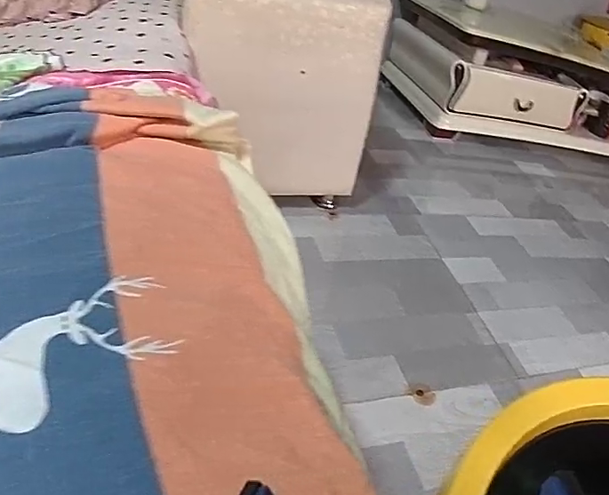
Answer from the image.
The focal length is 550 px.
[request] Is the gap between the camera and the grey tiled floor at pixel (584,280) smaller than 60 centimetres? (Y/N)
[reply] N
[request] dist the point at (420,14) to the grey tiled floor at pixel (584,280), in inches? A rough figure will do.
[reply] Around 52 inches.
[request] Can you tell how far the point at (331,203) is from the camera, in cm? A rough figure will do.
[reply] The camera is 145 centimetres from the point at (331,203).
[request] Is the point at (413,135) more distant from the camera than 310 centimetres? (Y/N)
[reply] N
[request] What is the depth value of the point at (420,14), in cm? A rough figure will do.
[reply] Its depth is about 210 centimetres.
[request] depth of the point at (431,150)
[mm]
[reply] Around 1909 millimetres.
